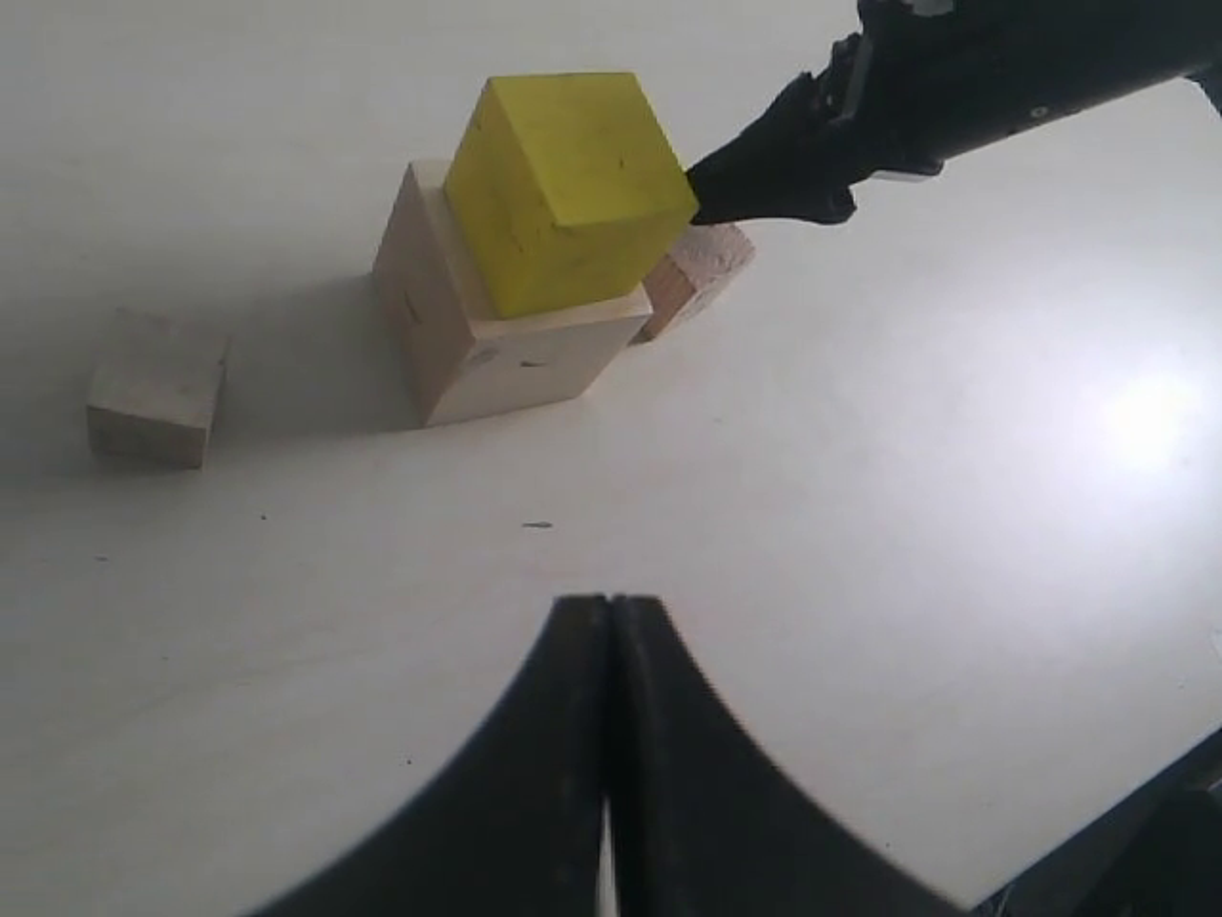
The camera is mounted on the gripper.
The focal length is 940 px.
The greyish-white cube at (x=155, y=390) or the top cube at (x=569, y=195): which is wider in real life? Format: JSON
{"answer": "top cube"}

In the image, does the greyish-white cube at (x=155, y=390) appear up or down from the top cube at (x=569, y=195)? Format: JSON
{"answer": "down"}

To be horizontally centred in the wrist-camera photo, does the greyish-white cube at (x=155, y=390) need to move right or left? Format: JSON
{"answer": "right"}

